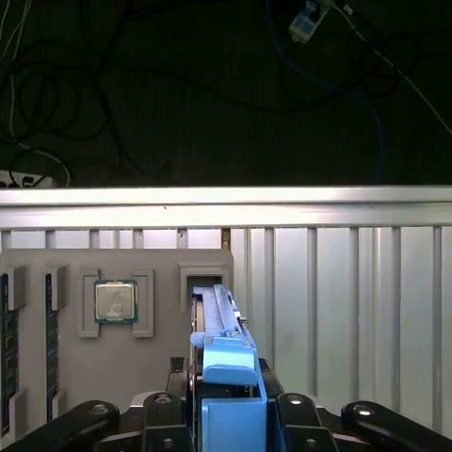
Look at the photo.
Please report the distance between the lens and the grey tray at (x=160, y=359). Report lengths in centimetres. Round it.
33 cm.
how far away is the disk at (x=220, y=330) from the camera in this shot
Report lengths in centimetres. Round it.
17 cm.
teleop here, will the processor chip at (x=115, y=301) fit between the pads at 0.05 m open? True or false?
True.
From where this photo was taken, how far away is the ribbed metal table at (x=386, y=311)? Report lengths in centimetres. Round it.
35 cm.
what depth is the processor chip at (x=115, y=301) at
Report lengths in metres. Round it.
0.32 m.
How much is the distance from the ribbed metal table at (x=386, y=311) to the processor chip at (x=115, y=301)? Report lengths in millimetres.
250 mm.
